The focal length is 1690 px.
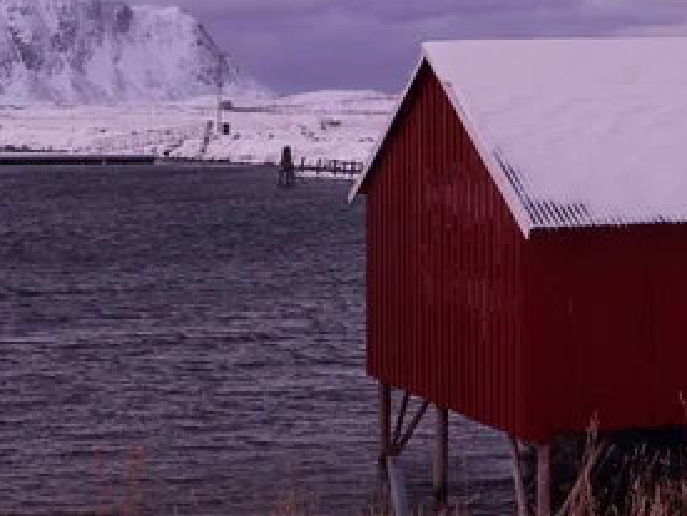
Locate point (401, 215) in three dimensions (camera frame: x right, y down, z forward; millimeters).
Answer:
(823, -595, 23845)

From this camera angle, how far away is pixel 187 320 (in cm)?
4397

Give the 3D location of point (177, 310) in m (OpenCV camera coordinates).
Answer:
(-4.43, 1.39, 46.10)

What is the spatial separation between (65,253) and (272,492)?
40.1 meters

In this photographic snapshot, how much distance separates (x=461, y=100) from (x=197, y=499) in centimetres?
707

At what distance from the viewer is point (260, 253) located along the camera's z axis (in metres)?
61.9

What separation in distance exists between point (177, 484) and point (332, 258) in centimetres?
3449

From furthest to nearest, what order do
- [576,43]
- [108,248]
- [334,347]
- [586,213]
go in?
1. [108,248]
2. [334,347]
3. [576,43]
4. [586,213]

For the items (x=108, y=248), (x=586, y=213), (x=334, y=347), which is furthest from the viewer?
(x=108, y=248)

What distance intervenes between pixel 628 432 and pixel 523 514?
2.28 meters

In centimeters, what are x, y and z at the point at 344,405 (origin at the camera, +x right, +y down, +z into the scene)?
(3, 269, 3133)

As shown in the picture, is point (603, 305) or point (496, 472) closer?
point (603, 305)

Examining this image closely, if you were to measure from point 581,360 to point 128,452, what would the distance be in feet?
32.1

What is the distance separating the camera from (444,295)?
22.3m

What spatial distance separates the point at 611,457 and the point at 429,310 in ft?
10.7

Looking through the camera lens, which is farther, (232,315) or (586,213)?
(232,315)

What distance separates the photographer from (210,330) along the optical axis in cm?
4201

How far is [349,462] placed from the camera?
26814 mm

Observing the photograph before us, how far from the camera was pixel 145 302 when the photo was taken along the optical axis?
1892 inches

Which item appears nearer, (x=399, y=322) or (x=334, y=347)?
(x=399, y=322)

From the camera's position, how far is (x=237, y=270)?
56080mm

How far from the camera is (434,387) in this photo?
2290cm

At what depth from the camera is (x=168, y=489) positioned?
81.4 ft
